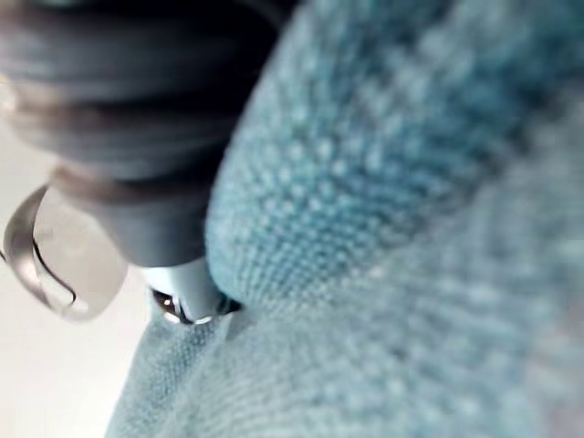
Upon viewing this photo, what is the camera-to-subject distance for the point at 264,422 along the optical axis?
68 millimetres

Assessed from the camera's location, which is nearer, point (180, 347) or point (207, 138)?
point (207, 138)

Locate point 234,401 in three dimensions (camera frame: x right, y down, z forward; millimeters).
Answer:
(-14, 47, 76)

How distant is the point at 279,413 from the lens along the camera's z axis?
0.064 metres

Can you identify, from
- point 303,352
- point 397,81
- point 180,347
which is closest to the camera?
point 397,81

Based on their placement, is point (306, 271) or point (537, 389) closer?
point (537, 389)

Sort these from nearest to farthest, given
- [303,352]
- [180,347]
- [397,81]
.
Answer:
[397,81]
[303,352]
[180,347]

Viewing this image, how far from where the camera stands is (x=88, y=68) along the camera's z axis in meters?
0.056

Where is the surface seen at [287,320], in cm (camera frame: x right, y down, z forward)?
(0.1, 2.5, 7.7)

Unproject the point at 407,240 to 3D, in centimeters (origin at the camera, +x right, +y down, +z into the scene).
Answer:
(2.5, 0.2, 5.5)

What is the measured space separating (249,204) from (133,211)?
3.5 cm

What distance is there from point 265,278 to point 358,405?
0.128ft

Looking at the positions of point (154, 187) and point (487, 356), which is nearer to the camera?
point (487, 356)

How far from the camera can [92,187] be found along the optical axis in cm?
7.6

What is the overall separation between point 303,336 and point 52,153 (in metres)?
0.080

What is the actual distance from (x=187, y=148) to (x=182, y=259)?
0.041 meters

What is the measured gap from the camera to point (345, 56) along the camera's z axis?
46mm

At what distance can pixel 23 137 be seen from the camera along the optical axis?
0.070 metres

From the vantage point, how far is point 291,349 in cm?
6.8

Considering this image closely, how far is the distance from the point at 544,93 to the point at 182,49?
66 mm

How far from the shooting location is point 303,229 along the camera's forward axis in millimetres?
68

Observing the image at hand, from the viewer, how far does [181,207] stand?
0.081 m

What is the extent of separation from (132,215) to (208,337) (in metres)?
0.050
